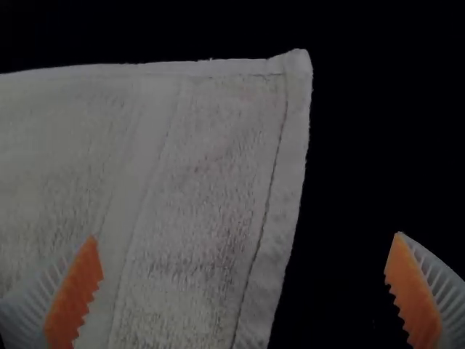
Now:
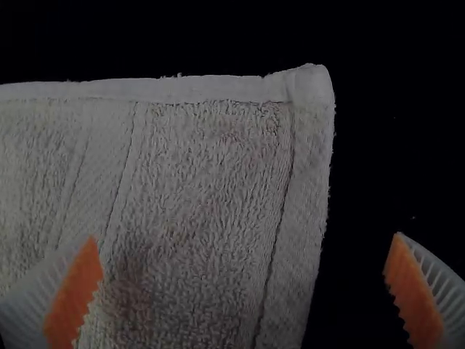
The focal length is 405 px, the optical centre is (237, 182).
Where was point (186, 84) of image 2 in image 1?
[216, 64]
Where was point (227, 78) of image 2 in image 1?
[243, 60]
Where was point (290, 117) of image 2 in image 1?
[284, 83]
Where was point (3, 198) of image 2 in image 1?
[74, 143]
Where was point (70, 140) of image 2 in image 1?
[131, 101]
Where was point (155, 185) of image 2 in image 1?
[194, 127]
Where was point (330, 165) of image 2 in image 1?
[310, 112]
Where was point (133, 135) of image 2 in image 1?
[179, 97]
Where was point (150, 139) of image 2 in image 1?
[191, 99]
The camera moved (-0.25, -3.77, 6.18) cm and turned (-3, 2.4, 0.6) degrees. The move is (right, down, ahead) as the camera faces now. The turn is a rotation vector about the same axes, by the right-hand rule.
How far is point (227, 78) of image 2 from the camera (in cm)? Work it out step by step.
In image 1: (243, 60)
Lens distortion: too large to triangulate
Depth by eye ≈ 13.7 cm
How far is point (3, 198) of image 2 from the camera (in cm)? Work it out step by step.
In image 1: (74, 143)
Lens distortion: too large to triangulate
Depth by eye ≈ 13.9 cm
